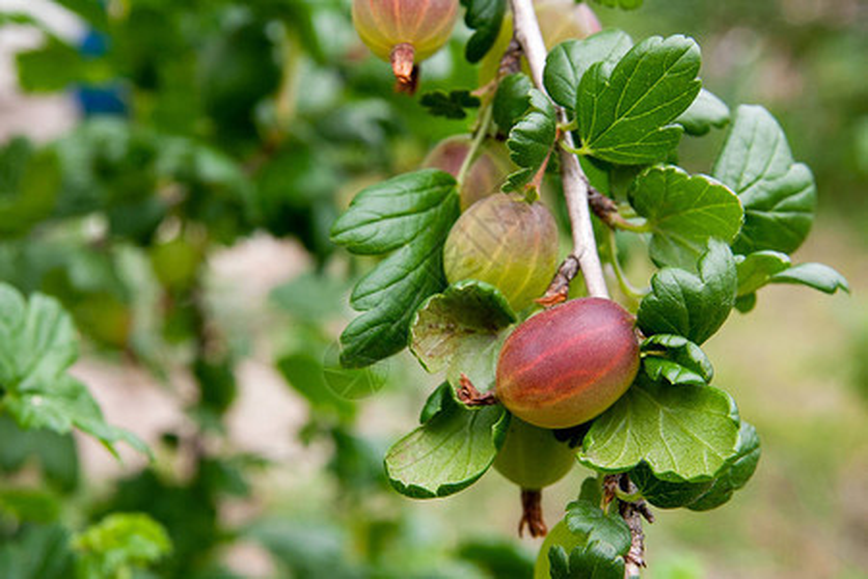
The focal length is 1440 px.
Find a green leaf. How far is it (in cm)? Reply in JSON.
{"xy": [407, 263], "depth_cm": 22.2}
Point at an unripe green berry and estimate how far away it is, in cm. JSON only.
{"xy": [504, 248], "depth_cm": 21.1}
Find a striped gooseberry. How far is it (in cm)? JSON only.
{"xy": [568, 363], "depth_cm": 19.6}
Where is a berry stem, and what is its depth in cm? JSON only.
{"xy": [477, 141], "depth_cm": 23.3}
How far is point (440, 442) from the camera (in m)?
0.20
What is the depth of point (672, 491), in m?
0.20
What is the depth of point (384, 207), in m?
0.23
